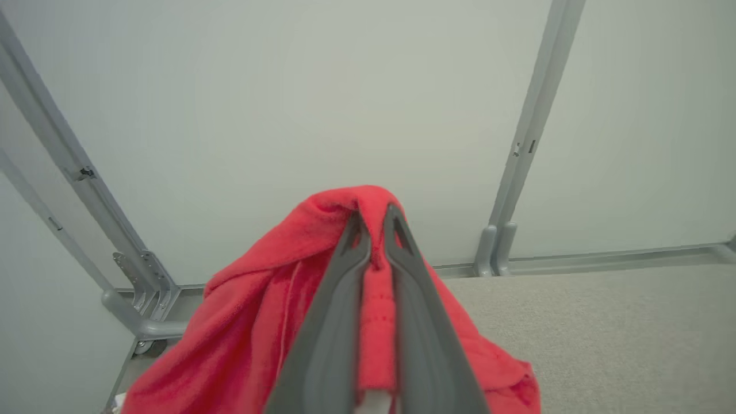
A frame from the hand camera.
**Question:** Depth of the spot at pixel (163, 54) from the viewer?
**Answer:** 421 mm

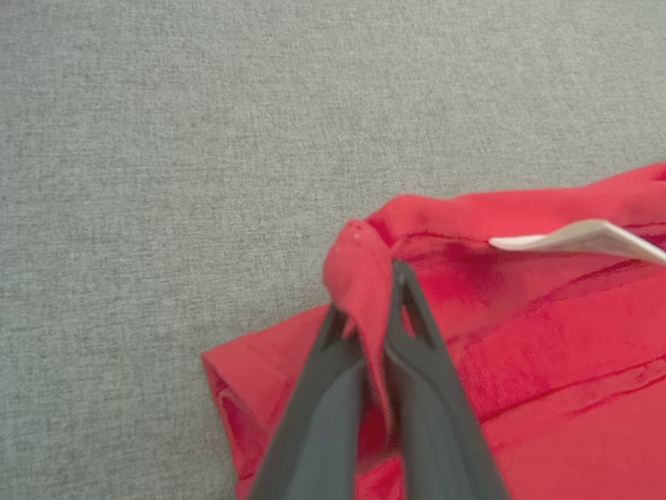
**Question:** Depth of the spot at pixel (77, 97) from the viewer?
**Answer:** 184 mm

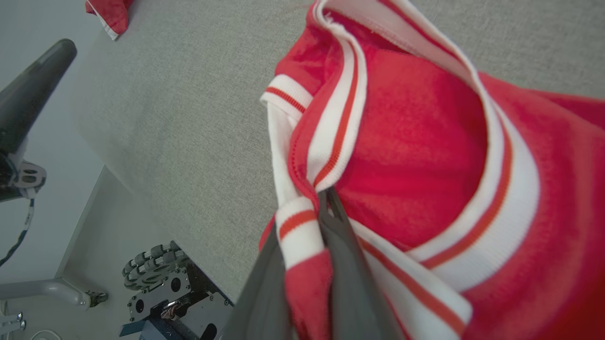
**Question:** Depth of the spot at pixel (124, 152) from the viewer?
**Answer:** 271 mm

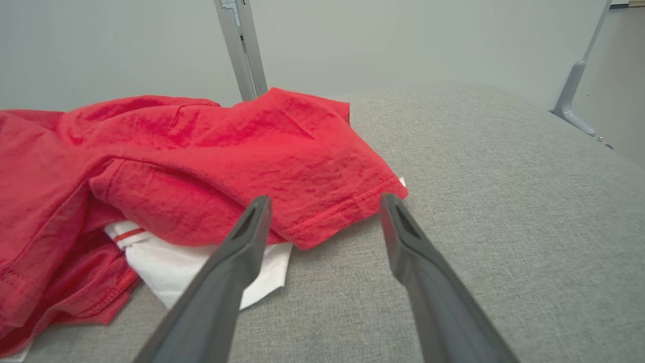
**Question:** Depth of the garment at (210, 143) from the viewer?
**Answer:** 195 mm

